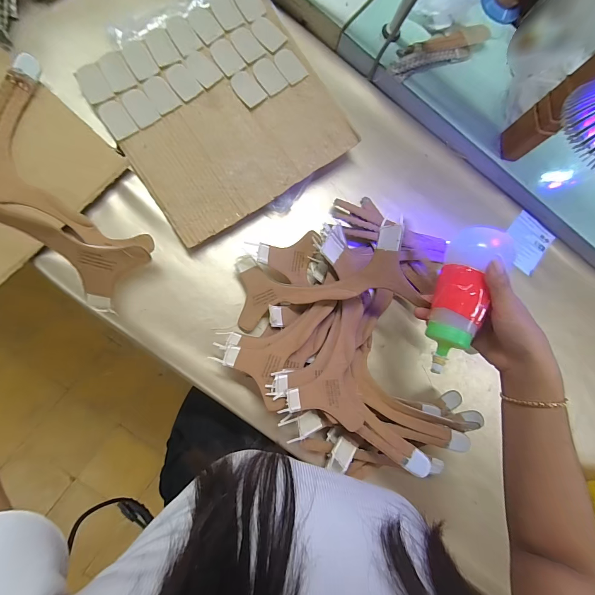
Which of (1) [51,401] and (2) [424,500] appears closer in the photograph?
(2) [424,500]

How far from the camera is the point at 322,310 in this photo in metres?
0.407

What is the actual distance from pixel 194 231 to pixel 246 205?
78 mm

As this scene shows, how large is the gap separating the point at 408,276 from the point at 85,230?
0.425 metres

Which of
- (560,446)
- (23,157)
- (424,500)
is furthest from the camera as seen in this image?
(424,500)

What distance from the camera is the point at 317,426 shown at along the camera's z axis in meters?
0.384

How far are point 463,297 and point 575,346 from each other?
0.315 meters

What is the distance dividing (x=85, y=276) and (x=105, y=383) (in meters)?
0.952

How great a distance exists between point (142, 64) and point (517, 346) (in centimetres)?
57.0

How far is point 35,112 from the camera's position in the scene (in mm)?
406

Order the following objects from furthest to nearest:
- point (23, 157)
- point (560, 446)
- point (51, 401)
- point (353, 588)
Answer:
point (51, 401), point (23, 157), point (560, 446), point (353, 588)

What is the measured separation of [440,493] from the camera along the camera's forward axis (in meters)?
0.459

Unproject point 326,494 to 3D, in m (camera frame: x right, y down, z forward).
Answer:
(0.024, 0.161, 0.249)

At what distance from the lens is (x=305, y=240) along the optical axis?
16.62 inches

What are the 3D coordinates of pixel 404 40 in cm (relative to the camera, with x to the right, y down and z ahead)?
(16.9, -40.3, 49.2)

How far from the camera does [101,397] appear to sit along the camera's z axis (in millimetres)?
1078

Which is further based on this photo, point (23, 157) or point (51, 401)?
point (51, 401)

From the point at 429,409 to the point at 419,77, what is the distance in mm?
493

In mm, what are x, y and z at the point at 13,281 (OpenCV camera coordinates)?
(-900, -48, 997)

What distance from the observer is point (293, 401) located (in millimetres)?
363

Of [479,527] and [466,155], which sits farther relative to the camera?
[466,155]

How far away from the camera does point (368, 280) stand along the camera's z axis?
1.245 ft

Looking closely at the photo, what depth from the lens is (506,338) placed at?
0.312 m
